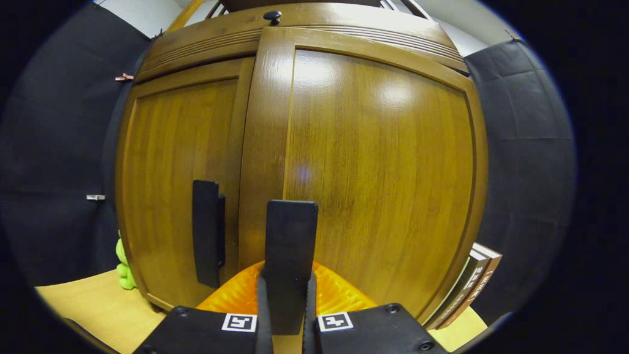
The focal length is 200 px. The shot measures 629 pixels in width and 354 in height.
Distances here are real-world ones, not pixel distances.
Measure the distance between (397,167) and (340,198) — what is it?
2.39 inches

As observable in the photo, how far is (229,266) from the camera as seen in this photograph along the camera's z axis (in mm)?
208

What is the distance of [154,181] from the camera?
20.9cm

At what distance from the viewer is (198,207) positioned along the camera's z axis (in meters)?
0.18

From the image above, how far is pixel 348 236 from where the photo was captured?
0.17 m

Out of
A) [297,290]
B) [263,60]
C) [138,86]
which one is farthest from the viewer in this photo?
[138,86]

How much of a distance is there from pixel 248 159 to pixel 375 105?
0.412 feet

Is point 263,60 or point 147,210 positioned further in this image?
point 147,210

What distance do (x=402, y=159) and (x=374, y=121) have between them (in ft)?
0.15

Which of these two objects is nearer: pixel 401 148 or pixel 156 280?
pixel 401 148

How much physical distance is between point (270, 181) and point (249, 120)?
0.06 metres

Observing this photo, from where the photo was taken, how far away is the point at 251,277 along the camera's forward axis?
103mm

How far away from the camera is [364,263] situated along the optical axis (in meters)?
0.17

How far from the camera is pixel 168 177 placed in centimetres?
20.9

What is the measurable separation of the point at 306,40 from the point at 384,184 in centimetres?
17.3

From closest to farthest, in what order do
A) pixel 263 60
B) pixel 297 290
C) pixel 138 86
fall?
pixel 297 290
pixel 263 60
pixel 138 86

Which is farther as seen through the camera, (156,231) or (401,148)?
(156,231)

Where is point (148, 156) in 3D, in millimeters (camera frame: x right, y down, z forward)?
(-240, -34, 209)

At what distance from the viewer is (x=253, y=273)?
10.7cm

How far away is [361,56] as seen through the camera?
0.16 meters

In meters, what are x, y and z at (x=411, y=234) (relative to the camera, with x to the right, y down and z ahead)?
(0.097, 0.062, 0.170)

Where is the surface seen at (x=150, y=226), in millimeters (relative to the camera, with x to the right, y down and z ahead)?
(-244, 88, 212)

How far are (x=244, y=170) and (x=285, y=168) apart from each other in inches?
1.33
